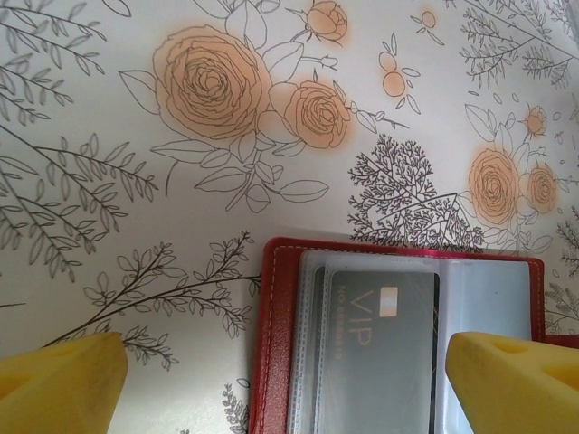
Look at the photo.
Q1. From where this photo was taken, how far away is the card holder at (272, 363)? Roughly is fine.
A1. From the viewpoint of this photo, the card holder at (272, 363) is 0.12 m away.

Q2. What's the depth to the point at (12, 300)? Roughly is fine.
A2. Looking through the camera, the point at (12, 300) is about 0.09 m away.

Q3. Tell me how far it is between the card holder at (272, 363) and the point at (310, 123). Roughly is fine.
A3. The distance from the card holder at (272, 363) to the point at (310, 123) is 0.09 m.

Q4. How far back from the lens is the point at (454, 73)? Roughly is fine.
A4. The depth of the point at (454, 73) is 0.17 m.

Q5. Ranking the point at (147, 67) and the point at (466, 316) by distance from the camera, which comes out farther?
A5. Seen from the camera, of the point at (147, 67) and the point at (466, 316) the further one is the point at (466, 316).

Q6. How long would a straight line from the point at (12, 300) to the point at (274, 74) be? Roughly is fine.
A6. The real-world distance between the point at (12, 300) and the point at (274, 74) is approximately 0.11 m.

